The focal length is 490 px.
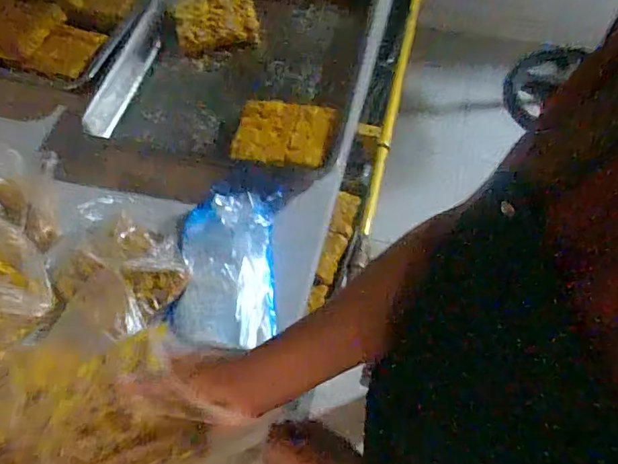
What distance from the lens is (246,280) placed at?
60.5 centimetres

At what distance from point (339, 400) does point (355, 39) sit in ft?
2.357

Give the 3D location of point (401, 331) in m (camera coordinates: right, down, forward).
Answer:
(0.084, 0.091, 0.444)

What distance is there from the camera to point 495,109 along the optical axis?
5.817ft

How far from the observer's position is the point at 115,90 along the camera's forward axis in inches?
29.79

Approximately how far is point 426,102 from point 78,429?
5.280 ft

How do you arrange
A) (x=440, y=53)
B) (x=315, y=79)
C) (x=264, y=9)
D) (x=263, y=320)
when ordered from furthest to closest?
(x=440, y=53), (x=315, y=79), (x=264, y=9), (x=263, y=320)

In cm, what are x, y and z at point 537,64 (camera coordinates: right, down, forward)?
(82.2, -60.0, 174.9)

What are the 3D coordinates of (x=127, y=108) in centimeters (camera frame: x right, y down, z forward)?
(-28.9, -19.6, 77.5)

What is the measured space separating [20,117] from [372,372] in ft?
2.261

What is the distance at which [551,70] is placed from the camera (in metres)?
1.760

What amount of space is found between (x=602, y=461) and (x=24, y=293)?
0.574 m

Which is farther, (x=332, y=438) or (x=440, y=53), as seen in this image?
(x=440, y=53)

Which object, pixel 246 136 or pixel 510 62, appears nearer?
pixel 246 136

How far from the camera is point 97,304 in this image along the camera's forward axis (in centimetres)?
57.0

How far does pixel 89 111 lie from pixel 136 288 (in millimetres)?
319

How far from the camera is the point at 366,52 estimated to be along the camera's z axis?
0.947 meters

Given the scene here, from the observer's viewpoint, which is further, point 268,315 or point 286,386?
point 268,315

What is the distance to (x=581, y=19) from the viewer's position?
1.695 m

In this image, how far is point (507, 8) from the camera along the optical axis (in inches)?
59.49

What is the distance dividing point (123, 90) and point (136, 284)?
0.347m

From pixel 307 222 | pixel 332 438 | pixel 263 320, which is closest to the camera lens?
pixel 332 438

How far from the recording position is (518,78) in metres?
1.744
